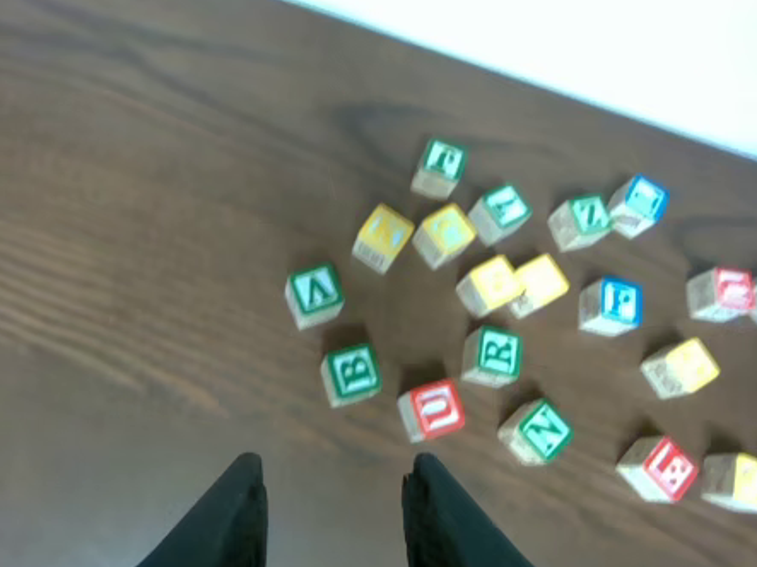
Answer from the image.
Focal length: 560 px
- What's the distance from the claw tips to the wooden block seen at 501,212?
Options: 0.19 metres | 0.34 metres | 0.06 metres | 0.11 metres
- 0.34 metres
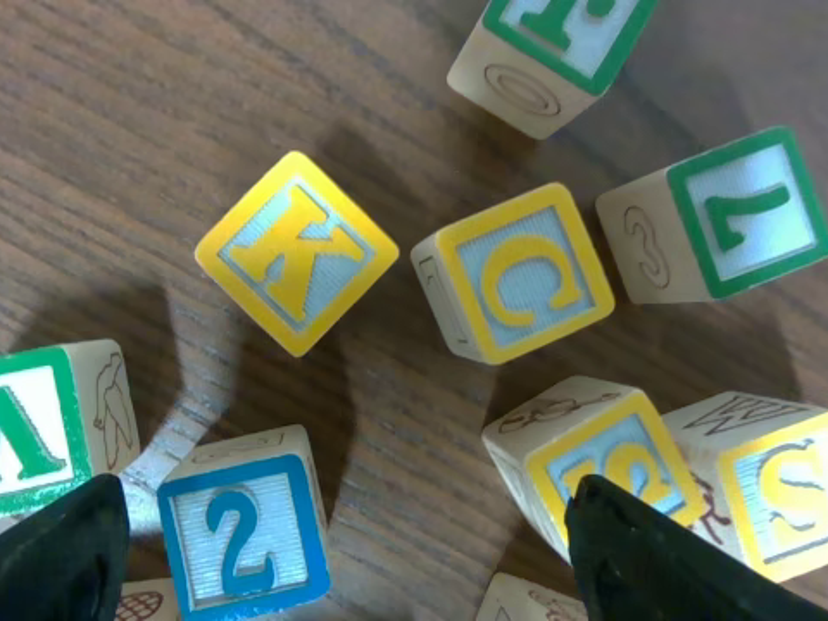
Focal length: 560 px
- What's the distance from the claw tips to the wooden block seen at 509,273?
Options: 0.27 metres | 0.12 metres | 0.06 metres | 0.03 metres
- 0.06 metres
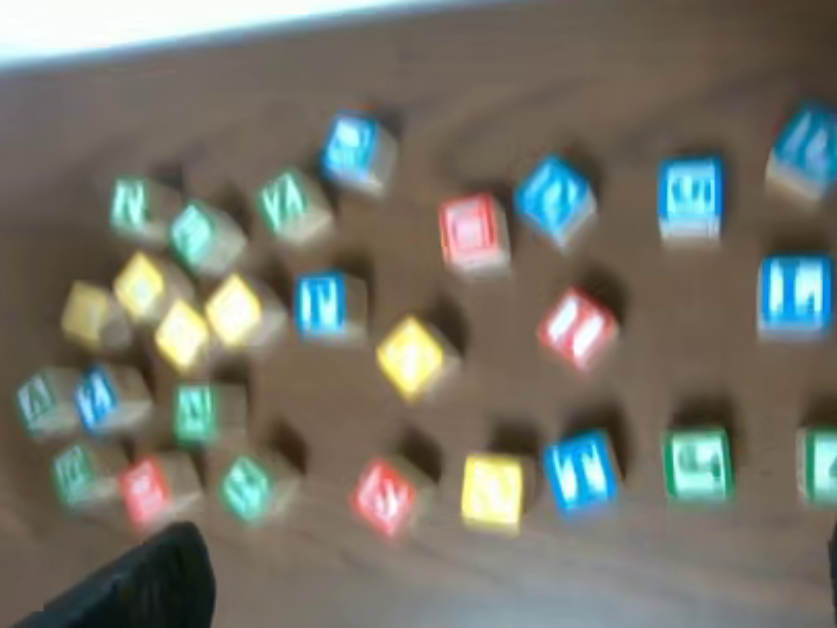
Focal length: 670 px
- What's the distance from the claw tips to the wooden block seen at 44,396?
Options: 0.45 metres | 0.15 metres | 0.26 metres
- 0.45 metres
